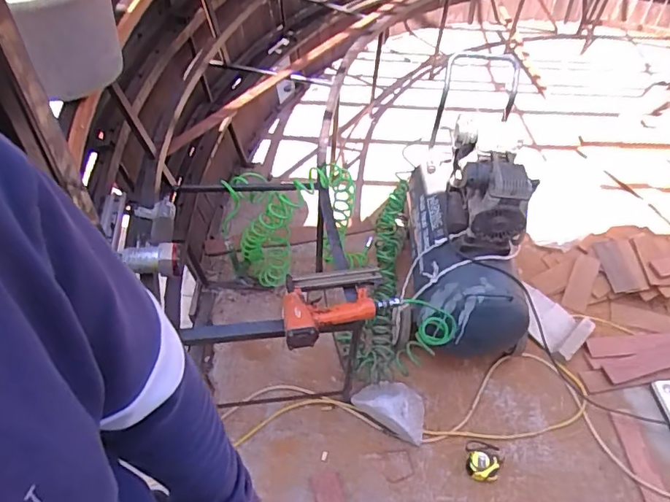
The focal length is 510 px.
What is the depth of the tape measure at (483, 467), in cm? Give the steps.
Opposite edges: (466, 465), (500, 465)
Actual size ≈ 8.8 cm
Size in pixels = 500 − 466 = 34 px
Distance = focal length × actual size ÷ size in pixels = 510 × 8.8 ÷ 34 = 132.0 cm
